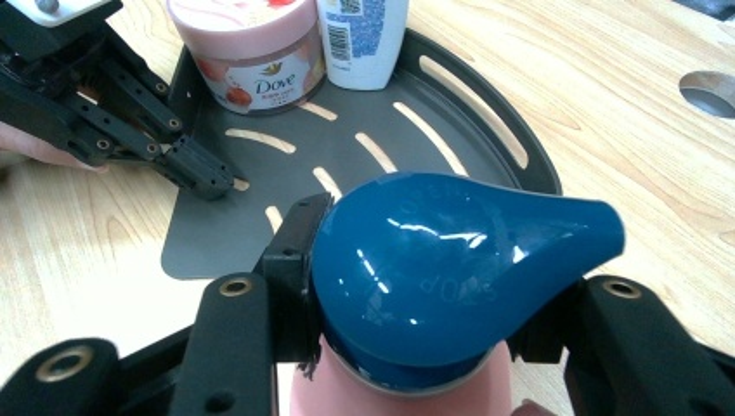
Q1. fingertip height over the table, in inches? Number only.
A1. 4.0

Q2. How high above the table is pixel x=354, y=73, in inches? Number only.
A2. 0.8

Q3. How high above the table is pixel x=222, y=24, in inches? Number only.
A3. 2.8

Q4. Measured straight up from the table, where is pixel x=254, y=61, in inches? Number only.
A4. 2.0

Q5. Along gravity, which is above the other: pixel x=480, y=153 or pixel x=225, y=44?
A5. pixel x=225, y=44

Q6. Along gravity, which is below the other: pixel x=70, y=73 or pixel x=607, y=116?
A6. pixel x=607, y=116

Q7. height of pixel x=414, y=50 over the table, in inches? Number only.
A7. 1.1

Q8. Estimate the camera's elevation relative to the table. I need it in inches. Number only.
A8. 7.9

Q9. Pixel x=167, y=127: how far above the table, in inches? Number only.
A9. 1.9

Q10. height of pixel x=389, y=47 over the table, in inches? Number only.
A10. 1.6

